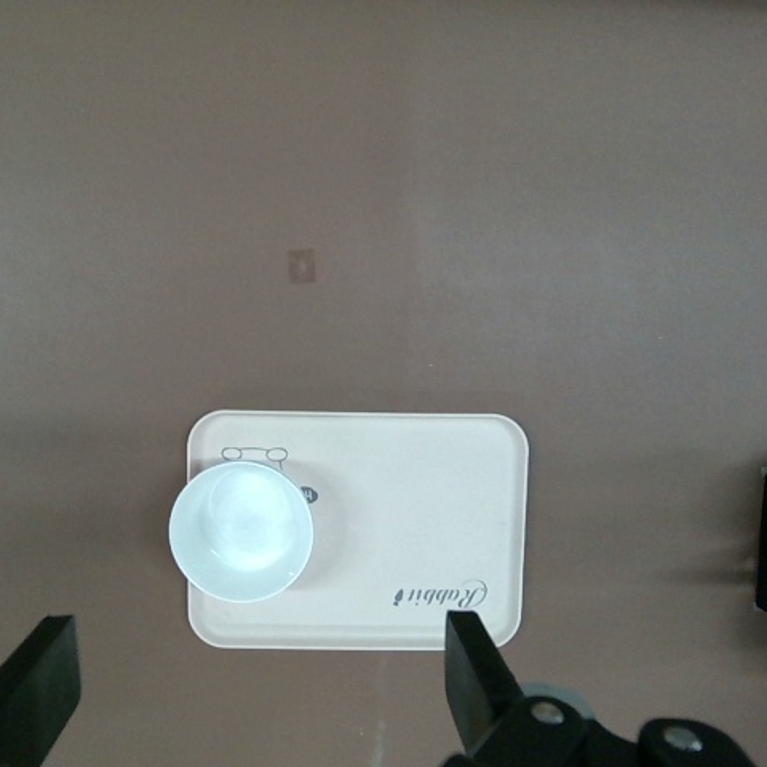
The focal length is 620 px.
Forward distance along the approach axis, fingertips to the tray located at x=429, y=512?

39.4 centimeters

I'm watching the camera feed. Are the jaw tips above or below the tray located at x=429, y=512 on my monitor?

Below

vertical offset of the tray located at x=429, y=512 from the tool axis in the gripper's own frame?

Down: 8.4 centimeters

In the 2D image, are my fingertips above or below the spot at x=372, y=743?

Above

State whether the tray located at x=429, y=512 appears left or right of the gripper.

Right

